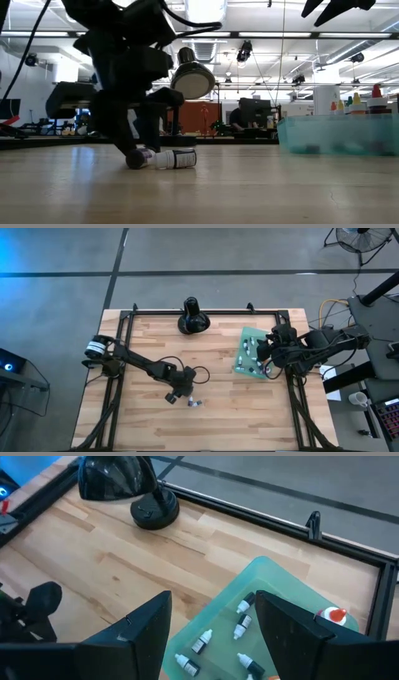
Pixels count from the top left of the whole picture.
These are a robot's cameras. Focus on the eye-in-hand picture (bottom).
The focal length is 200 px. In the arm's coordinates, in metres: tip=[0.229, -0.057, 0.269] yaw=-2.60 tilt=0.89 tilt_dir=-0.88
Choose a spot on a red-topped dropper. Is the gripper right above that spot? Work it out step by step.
Red-topped dropper: at (335, 616)
Going straight down, the gripper lands at: (234, 657)
Error right in the image ≈ 0.140 m
Error up in the image ≈ 0.039 m
Image right, in the arm's axes = (cos(yaw), sin(yaw)) = (cos(-2.60), sin(-2.60)) = (-0.857, -0.516)
Image up, in the arm's axes = (-sin(yaw), cos(yaw)) = (0.516, -0.857)
Move = error right × image right + error up × image up = 0.140 × (-0.857, -0.516) + 0.039 × (0.516, -0.857) = (-0.100, -0.106) m
Goal = tip + move = (0.229, -0.057) + (-0.100, -0.106) = (0.129, -0.163) m
Length of the move = √((-0.100)² + (-0.106)²) = 0.146 m
Lined up (within 0.02 m)? 0.146 ≥ 0.02, so no
